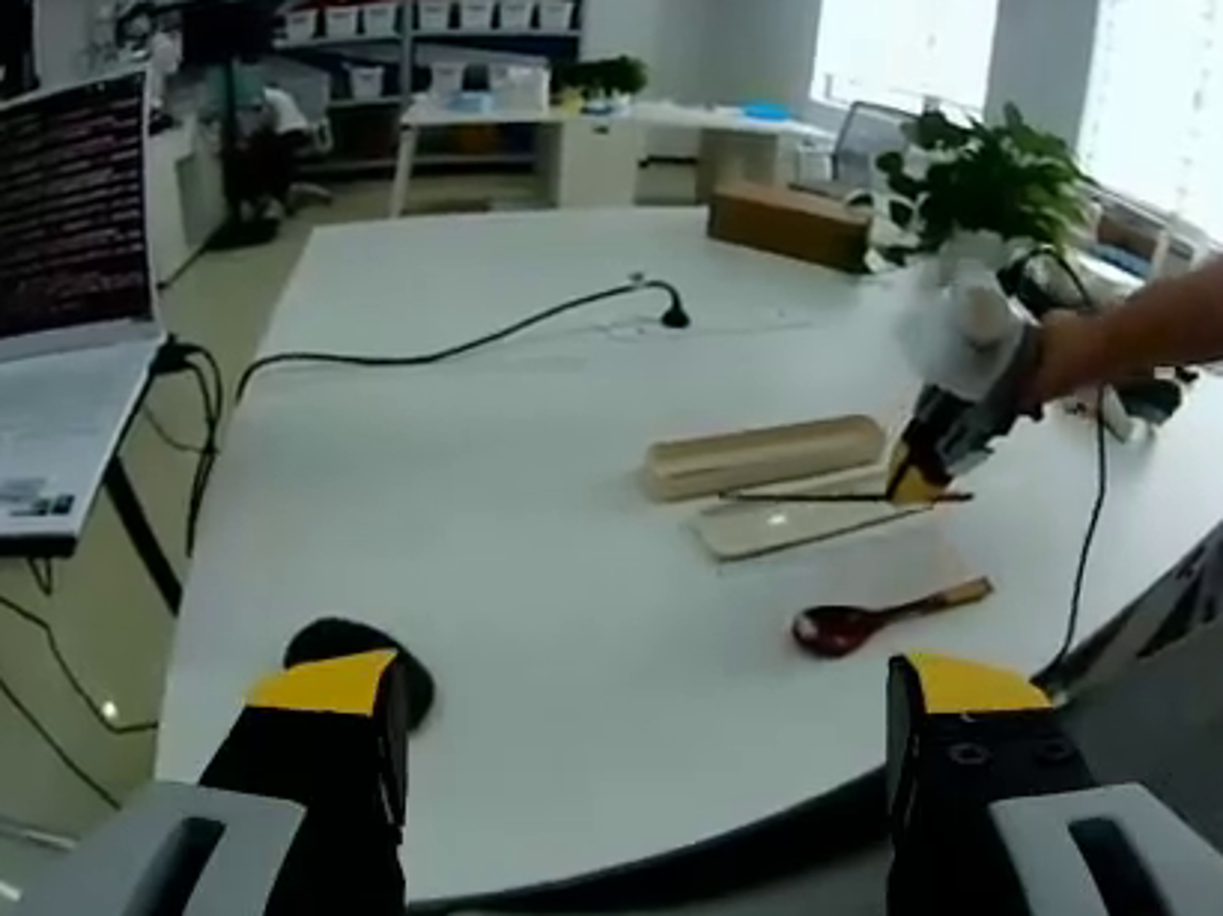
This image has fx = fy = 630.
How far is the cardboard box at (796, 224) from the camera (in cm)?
117.4
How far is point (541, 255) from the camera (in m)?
1.035
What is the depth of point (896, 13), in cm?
350.1
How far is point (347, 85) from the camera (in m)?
4.727
